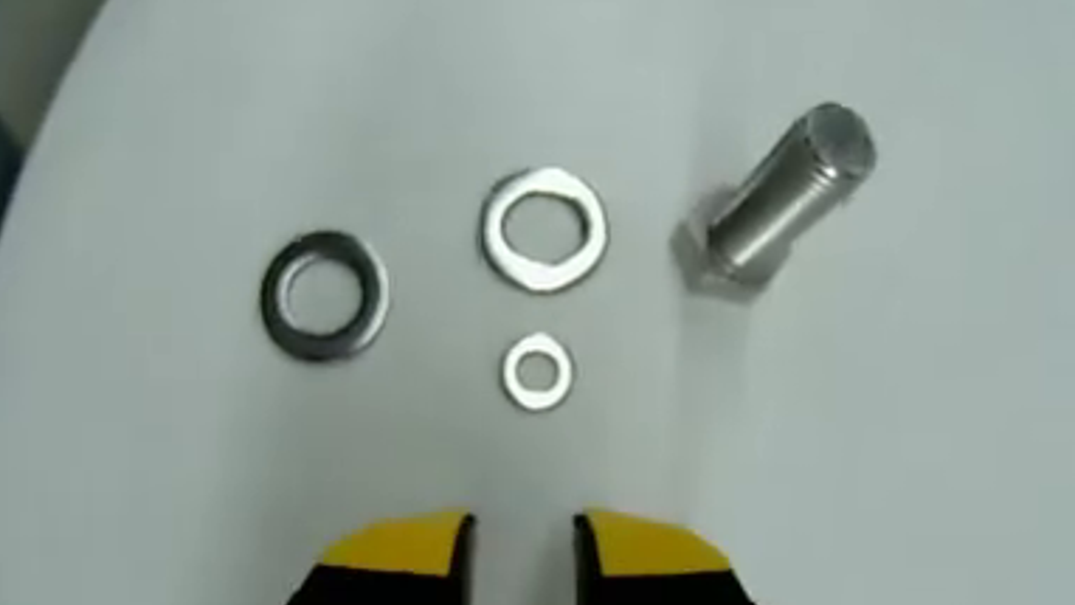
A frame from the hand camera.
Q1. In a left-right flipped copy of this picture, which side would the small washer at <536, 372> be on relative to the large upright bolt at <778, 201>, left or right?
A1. Right

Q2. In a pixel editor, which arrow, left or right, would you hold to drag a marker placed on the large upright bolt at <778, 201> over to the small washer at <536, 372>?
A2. Left

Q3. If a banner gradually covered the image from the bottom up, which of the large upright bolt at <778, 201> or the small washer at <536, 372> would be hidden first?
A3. The small washer

